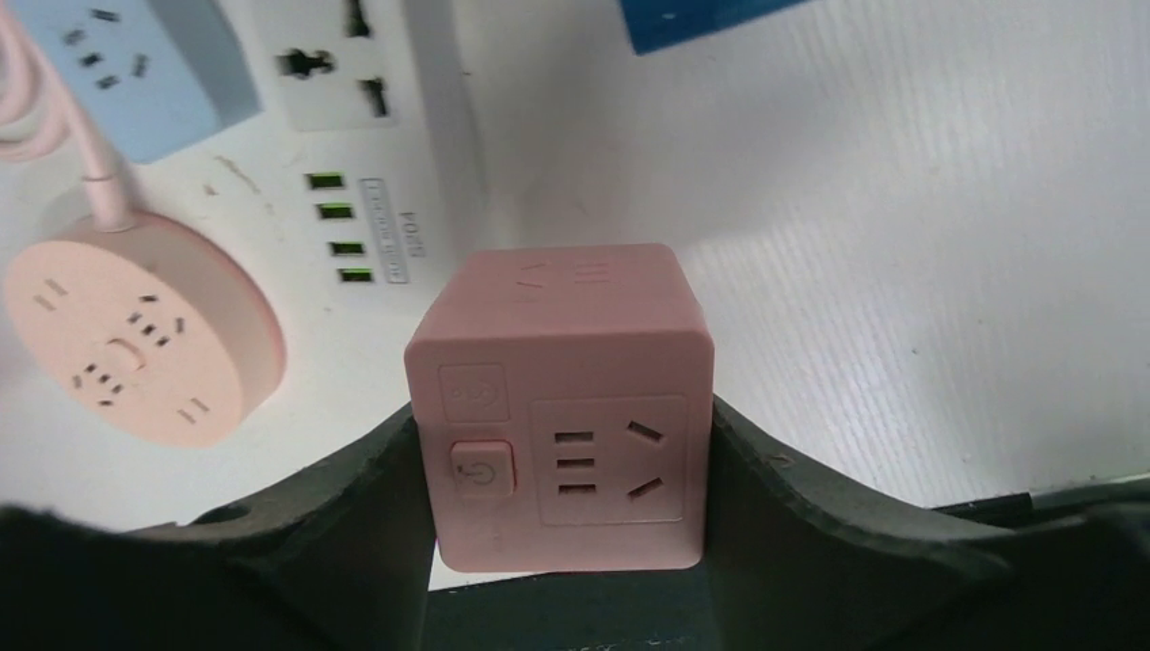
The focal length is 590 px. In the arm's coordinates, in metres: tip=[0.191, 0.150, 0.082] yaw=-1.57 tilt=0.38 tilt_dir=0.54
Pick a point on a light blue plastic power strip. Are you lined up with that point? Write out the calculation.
Light blue plastic power strip: at (145, 54)
Where the gripper would land: (570, 400)
Offset right in the image ~ -0.130 m
Offset up in the image ~ 0.075 m
Image right, in the arm's axes = (cos(yaw), sin(yaw)) = (cos(-1.57), sin(-1.57)) = (0.001, -1.000)
Image up, in the arm's axes = (-sin(yaw), cos(yaw)) = (1.000, 0.001)
Move = offset right * image right + offset up * image up = -0.130 * (0.001, -1.000) + 0.075 * (1.000, 0.001) = (0.075, 0.130) m
Target = tip + move = (0.191, 0.150) + (0.075, 0.130) = (0.266, 0.280) m
Length of the move = sqrt(0.075**2 + 0.130**2) = 0.150 m
Lined up (within 0.02 m)? 0.150 >= 0.02, so no
